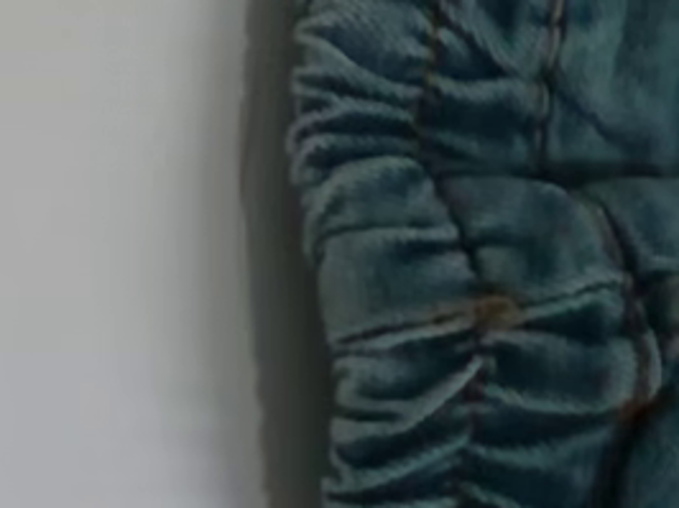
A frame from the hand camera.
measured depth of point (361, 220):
18.3 centimetres.
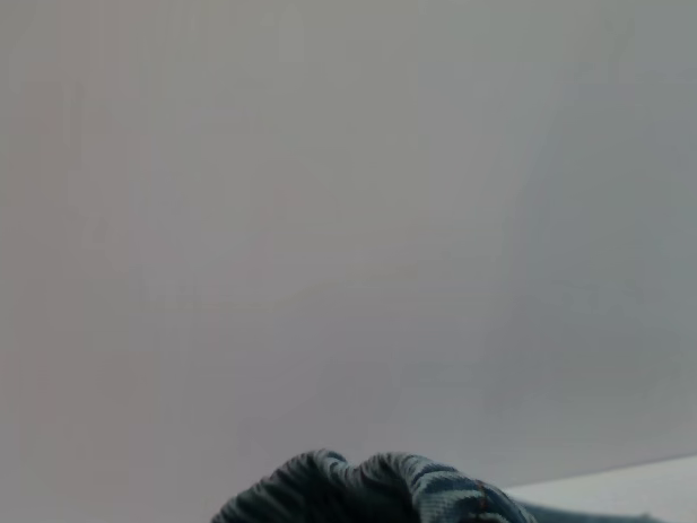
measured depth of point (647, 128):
41.6 centimetres.
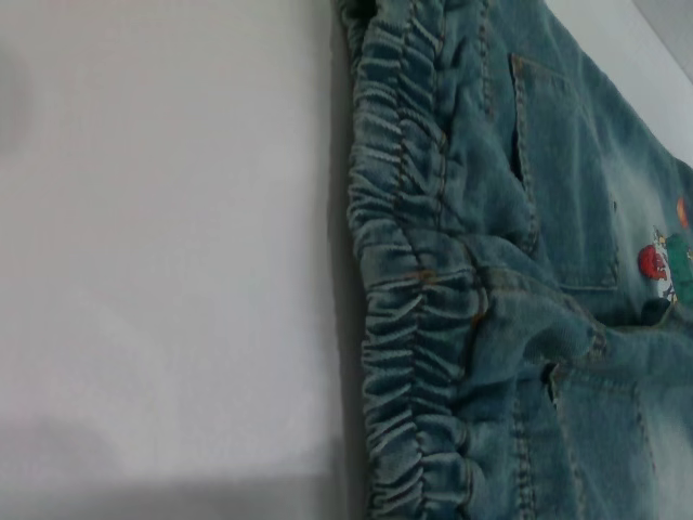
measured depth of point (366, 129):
21.3 centimetres.
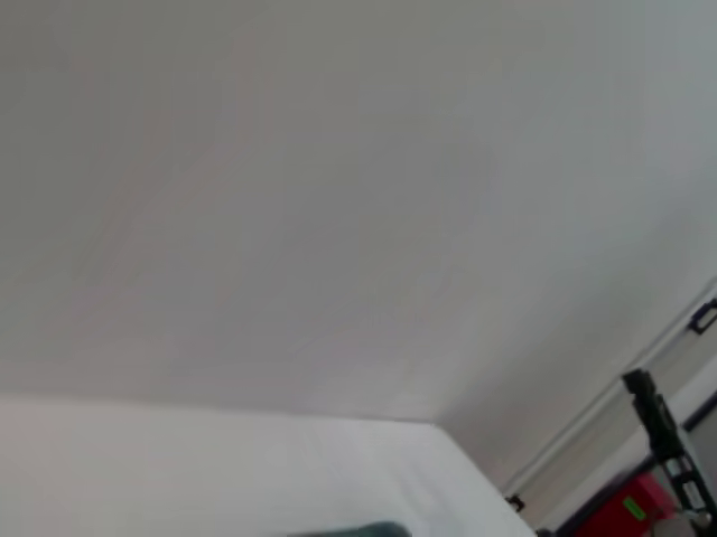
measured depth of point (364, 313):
64.0 centimetres.
